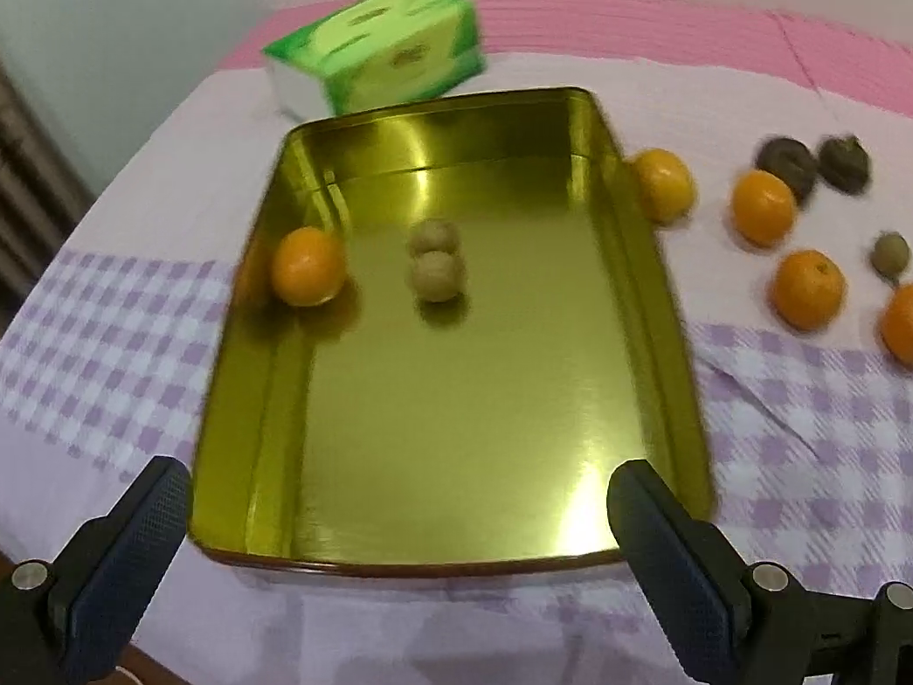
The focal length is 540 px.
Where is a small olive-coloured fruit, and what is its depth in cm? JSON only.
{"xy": [437, 273], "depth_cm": 24.6}
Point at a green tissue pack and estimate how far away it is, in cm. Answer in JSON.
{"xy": [403, 44], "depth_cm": 32.8}
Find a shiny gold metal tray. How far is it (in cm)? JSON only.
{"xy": [378, 434], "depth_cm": 22.6}
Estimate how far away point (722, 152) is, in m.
0.281
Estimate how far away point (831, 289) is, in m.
0.183
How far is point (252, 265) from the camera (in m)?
0.246
